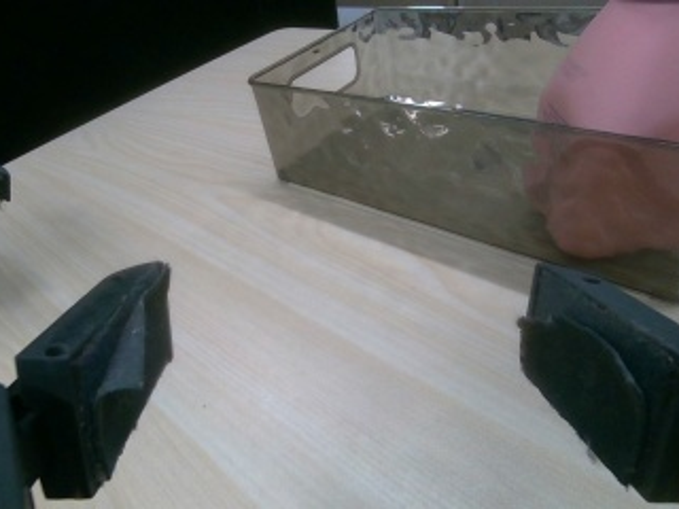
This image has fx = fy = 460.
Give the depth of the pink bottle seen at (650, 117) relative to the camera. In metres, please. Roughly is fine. 0.18
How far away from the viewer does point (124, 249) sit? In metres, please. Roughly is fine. 0.31
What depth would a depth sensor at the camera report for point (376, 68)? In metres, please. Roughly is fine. 0.39
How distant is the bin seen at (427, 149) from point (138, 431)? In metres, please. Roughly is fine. 0.19
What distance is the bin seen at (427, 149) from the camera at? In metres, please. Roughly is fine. 0.24
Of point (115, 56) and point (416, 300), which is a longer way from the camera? point (115, 56)
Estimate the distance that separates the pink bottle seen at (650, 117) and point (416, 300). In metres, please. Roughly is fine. 0.12
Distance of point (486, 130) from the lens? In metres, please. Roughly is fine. 0.21
